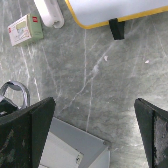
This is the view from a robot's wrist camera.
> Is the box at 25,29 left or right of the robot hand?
I'm going with left.
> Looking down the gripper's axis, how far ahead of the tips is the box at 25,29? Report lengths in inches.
Looks like 8.8 in.
